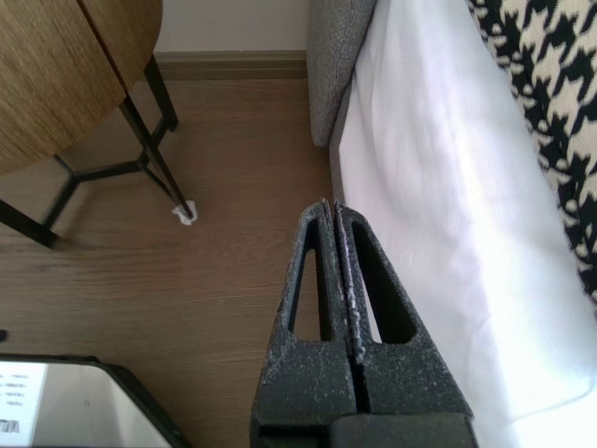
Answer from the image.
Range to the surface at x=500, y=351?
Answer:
22.6 cm
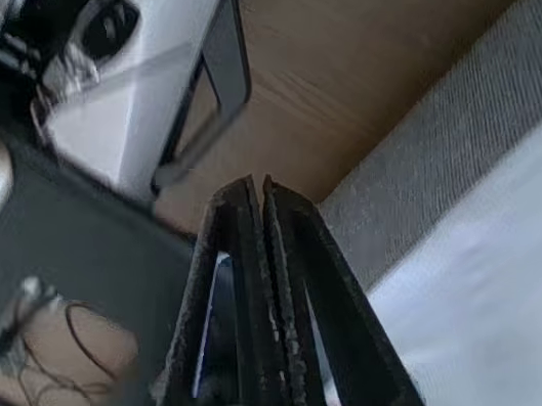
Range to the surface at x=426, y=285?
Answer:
47.7 cm
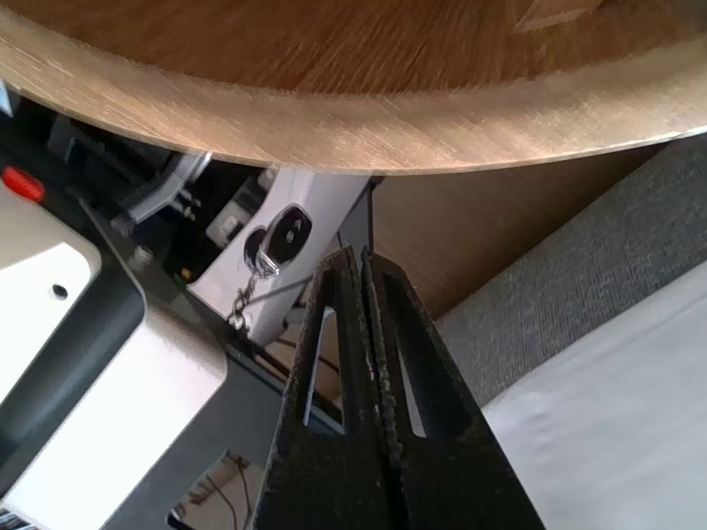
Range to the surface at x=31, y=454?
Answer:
26.0 cm
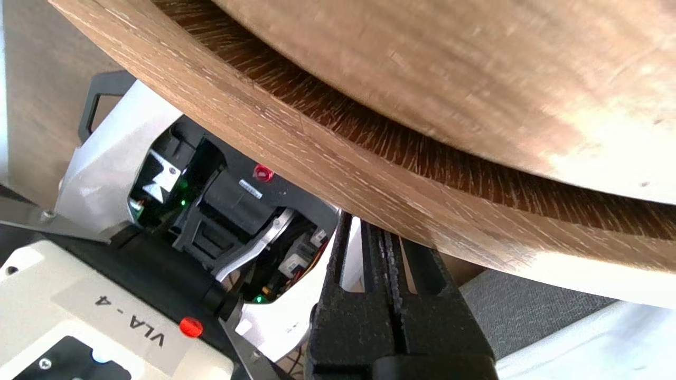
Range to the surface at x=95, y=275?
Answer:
27.0 cm
